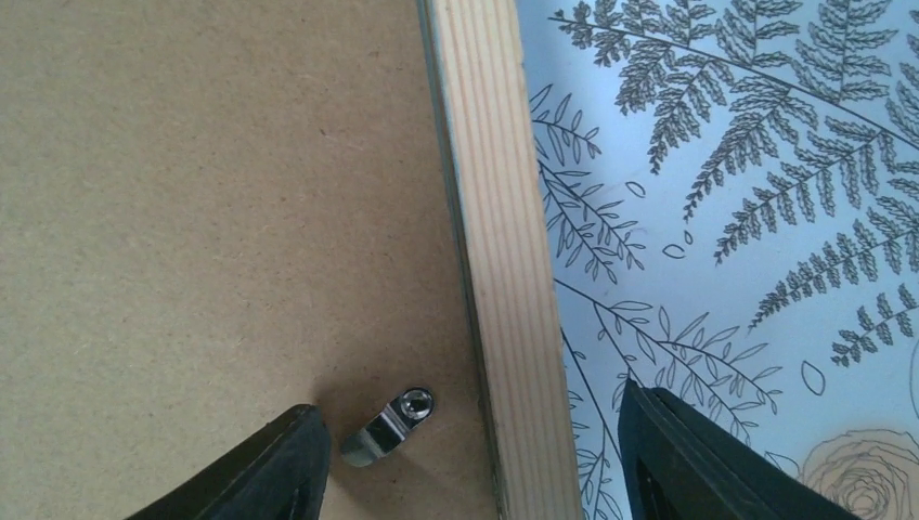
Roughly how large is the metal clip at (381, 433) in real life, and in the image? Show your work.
Real span ≈ 2.4 cm
Opposite edges: (347, 463), (430, 393)
Apparent span = √((430 - 347)² + (463 - 393)²) = 109 px
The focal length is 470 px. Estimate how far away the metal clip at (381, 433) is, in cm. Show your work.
Distance = focal length · real span / apparent span = 470 · 2.4 / 109 = 10.3 cm
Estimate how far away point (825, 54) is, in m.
0.100
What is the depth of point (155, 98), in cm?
9.3
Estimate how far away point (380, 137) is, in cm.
9.6
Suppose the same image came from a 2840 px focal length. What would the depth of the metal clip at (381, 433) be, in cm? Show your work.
Distance = focal length · real span / apparent span = 2840 · 2.4 / 109 = 62.5 cm
